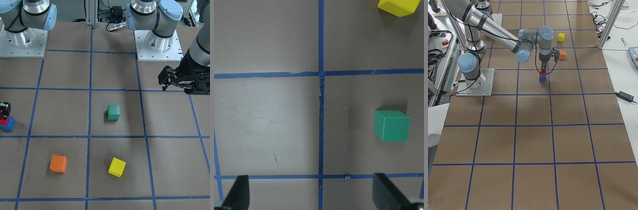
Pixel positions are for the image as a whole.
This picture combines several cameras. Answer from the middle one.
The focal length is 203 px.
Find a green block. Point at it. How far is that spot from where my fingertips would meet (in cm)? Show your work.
Where the fingertips would meet: at (309, 178), depth ≈ 16.0 cm
Green block: at (391, 125), depth ≈ 38.3 cm
Forward = object depth - fingertip depth = 38.3 - 16.0 = 22.3 cm
Right of the fingertips ≈ 17.2 cm
Down from the fingertips ≈ -2.1 cm
Straight-line distance = √(forward² + right² + down²) = √(22.3² + 17.2² + (-2.1)²) = 28.2 cm
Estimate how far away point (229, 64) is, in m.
0.41
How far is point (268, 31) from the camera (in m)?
0.39
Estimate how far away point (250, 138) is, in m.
0.45
